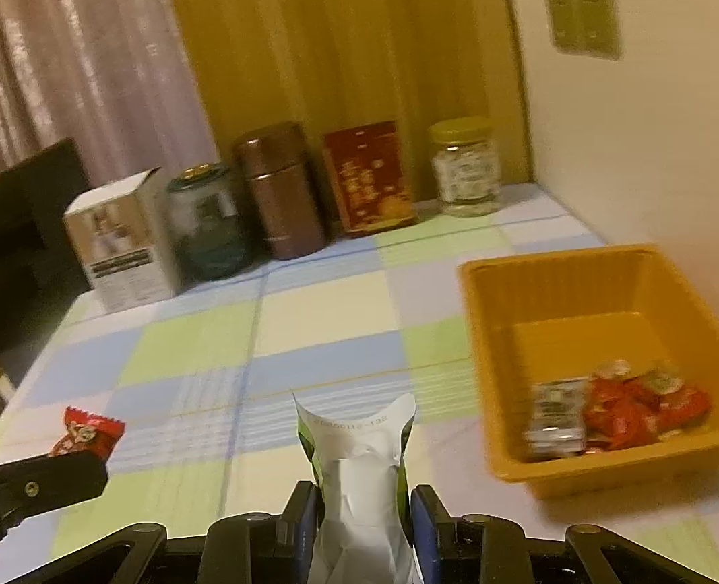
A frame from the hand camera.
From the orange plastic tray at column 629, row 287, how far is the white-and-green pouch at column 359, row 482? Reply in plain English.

About 43.4 cm.

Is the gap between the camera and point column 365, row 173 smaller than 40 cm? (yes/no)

no

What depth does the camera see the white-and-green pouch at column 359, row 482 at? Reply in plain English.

The depth is 12.8 cm.

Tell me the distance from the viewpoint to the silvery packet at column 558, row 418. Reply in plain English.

Looks like 33.3 cm.

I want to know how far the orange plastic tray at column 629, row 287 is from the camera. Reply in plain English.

Around 46.0 cm.

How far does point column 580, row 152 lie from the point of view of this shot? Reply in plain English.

62.8 cm from the camera.

